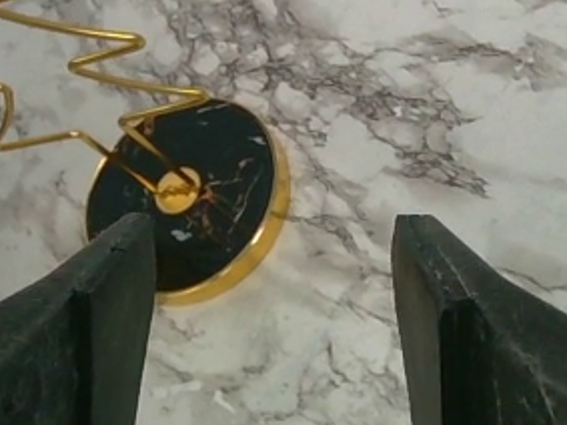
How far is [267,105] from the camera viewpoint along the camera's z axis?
1.919 feet

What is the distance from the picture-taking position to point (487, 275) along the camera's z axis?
0.11 m

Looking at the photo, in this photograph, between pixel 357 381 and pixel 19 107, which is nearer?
pixel 357 381

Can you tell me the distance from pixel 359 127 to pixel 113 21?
27.0cm

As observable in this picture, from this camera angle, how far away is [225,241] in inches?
20.77

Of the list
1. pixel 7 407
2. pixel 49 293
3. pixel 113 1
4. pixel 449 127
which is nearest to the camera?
pixel 7 407

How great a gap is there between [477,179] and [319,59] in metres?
0.16

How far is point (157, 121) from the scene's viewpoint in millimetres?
591

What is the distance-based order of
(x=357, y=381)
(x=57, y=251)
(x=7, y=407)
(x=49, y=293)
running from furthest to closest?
(x=57, y=251), (x=357, y=381), (x=49, y=293), (x=7, y=407)

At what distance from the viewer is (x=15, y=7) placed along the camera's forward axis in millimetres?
751

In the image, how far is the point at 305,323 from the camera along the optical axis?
505 mm

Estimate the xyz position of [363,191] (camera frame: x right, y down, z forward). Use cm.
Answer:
(5.3, -1.5, 52.6)

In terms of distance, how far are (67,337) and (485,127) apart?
1.472ft

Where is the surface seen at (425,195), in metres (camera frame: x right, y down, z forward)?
(0.092, -0.011, 0.507)

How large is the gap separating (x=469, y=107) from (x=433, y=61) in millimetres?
48

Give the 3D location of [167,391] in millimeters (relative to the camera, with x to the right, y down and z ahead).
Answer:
(-74, 114, 524)

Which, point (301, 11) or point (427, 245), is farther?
point (301, 11)

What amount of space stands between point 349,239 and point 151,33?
0.896 feet

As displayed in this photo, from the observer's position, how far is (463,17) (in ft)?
1.80

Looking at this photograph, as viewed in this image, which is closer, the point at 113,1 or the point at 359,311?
the point at 359,311

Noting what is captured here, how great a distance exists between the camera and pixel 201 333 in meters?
0.53

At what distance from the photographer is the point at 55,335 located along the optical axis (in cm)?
9.3

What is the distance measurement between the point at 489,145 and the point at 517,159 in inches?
0.82
